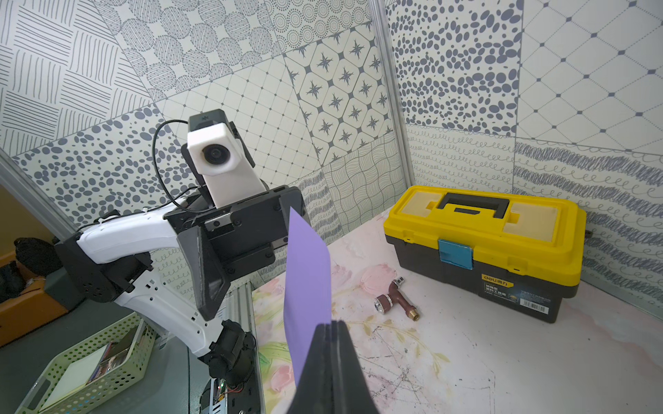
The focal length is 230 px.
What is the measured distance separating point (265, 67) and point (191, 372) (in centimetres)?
81.1

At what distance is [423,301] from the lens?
578 millimetres

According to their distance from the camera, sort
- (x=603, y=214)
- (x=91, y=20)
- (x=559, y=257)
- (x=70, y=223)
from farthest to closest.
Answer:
(x=70, y=223), (x=91, y=20), (x=603, y=214), (x=559, y=257)

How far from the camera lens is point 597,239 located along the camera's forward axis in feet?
1.55

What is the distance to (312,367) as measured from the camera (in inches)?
2.72

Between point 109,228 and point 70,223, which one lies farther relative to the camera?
point 70,223

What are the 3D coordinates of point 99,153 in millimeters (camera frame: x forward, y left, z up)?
(584, 577, 115)

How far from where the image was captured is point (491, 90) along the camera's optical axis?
21.10 inches

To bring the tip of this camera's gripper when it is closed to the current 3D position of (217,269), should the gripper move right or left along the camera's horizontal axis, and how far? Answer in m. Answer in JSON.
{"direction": "left", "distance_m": 0.102}

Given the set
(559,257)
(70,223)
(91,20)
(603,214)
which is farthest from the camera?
(70,223)

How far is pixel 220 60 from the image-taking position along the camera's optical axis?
61.5 cm

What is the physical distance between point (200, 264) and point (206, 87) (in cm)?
59.8

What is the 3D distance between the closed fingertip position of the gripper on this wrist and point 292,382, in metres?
0.55

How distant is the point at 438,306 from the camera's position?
556 mm

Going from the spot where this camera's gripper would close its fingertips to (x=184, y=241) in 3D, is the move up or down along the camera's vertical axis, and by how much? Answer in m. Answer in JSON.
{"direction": "up", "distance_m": 0.019}

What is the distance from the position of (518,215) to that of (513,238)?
0.07 meters

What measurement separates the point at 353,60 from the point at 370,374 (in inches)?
31.95

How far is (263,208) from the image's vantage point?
0.759 feet

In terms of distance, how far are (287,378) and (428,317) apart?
355 mm

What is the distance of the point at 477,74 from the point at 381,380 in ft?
2.21

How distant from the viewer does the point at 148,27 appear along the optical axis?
0.54 m

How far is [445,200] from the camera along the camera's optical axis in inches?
22.48

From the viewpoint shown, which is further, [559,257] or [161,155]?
[161,155]

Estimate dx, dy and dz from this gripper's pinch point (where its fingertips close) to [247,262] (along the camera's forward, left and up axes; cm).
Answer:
(14.5, 8.4, -0.7)

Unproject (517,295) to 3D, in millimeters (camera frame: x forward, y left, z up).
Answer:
(464, -379, -174)

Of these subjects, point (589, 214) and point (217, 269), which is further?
point (589, 214)

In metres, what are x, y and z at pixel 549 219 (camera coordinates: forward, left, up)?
(0.428, -0.409, -0.031)
